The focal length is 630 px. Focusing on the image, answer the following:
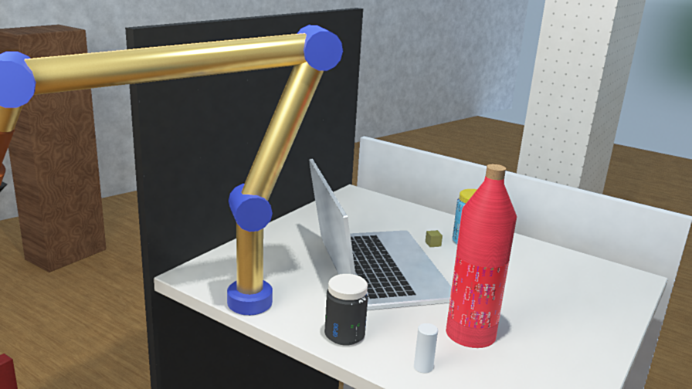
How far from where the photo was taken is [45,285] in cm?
267.2

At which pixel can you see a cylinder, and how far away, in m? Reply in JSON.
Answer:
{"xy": [425, 347], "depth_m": 0.982}

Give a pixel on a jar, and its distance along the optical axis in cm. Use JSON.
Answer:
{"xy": [346, 309], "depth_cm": 102.5}

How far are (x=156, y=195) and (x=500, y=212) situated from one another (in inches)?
24.72

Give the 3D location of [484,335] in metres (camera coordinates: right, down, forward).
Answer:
(0.234, 0.238, 1.064)

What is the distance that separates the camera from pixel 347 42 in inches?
62.13

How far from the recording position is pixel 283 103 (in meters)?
1.025

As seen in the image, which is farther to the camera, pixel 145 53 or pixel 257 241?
pixel 257 241

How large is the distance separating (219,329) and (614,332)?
0.833 m

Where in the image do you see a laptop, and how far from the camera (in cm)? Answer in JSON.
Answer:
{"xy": [378, 257], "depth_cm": 133.4}

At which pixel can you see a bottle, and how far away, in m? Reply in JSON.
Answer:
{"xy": [481, 262], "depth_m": 1.013}

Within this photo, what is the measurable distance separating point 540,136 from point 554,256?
0.738 metres

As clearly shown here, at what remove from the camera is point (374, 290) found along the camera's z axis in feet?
3.962

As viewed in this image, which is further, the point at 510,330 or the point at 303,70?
the point at 510,330

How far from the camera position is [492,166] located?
100.1cm

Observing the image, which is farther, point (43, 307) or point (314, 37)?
point (43, 307)

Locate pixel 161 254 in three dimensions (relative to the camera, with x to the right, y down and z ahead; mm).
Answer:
(-360, 117, 1228)

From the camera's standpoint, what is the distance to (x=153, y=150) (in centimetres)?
114.6

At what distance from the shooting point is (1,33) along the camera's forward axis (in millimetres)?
2447

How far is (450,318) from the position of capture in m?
1.086

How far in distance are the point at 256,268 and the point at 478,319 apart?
0.390 metres
